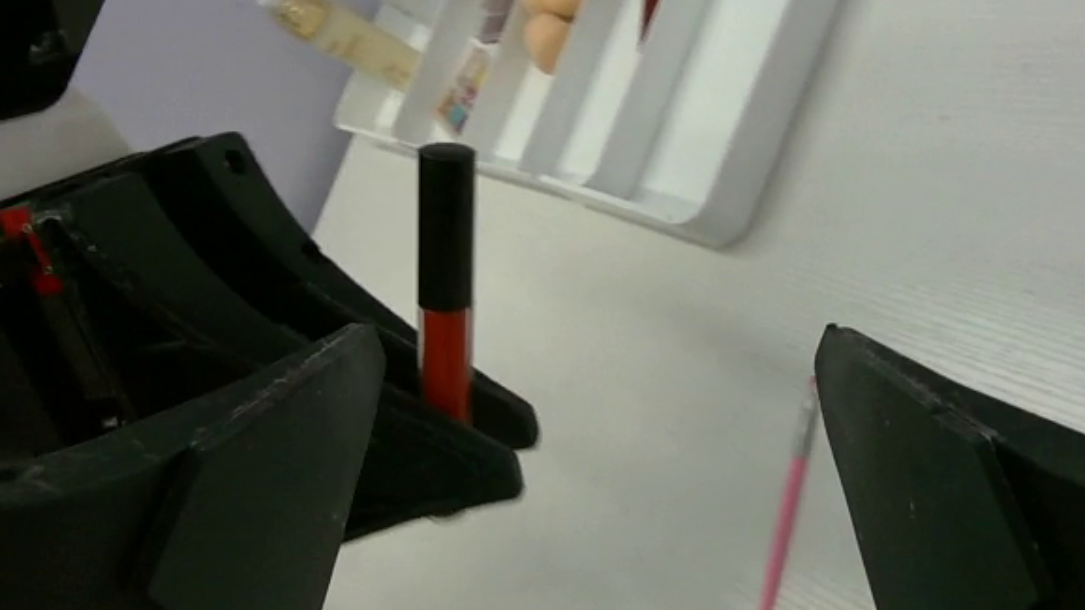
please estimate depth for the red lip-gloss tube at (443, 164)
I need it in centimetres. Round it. 16 centimetres
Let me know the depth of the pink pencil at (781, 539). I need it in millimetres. 332 millimetres
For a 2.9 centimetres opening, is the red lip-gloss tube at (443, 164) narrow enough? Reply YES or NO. YES
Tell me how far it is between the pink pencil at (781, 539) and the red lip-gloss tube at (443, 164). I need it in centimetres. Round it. 26 centimetres
